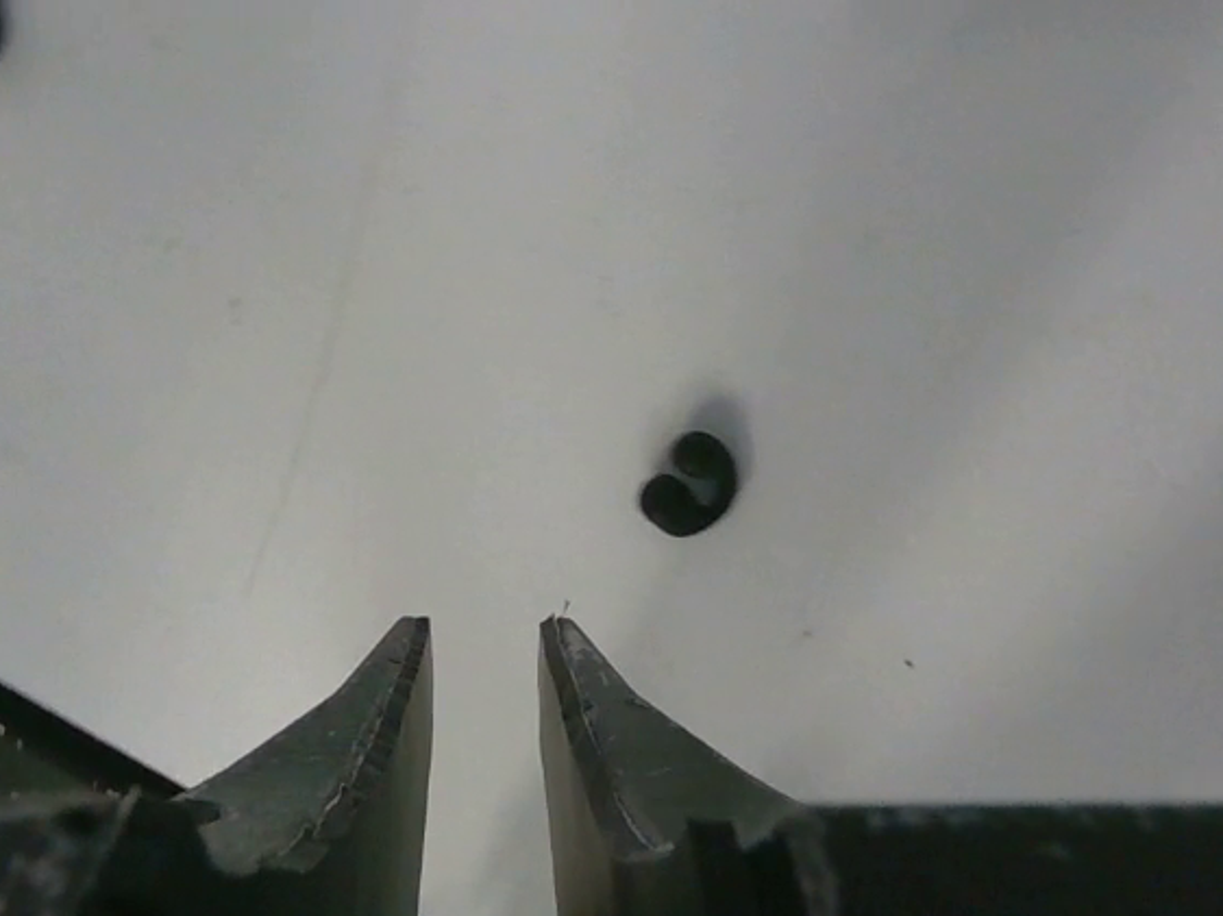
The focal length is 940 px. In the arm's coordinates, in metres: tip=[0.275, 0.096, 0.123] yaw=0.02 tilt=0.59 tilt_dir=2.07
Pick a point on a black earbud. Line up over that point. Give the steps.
Black earbud: pixel (675, 510)
Going straight down, the gripper lands at: (612, 448)
Offset right in the picture ≈ 0.019 m
Offset up in the picture ≈ -0.011 m
Picture right, in the arm's axes = (cos(yaw), sin(yaw)) = (cos(0.02), sin(0.02)) = (1.000, 0.020)
Picture up, in the arm's axes = (-sin(yaw), cos(yaw)) = (-0.020, 1.000)
Move = offset right × picture right + offset up × picture up = 0.019 × (1.000, 0.020) + (-0.011) × (-0.020, 1.000) = (0.019, -0.011) m
Goal = tip + move = (0.275, 0.096) + (0.019, -0.011) = (0.294, 0.085) m
Length of the move = √(0.019² + (-0.011)²) = 0.022 m
Already lined up (within 0.02 m)? 0.022 ≥ 0.02, so no
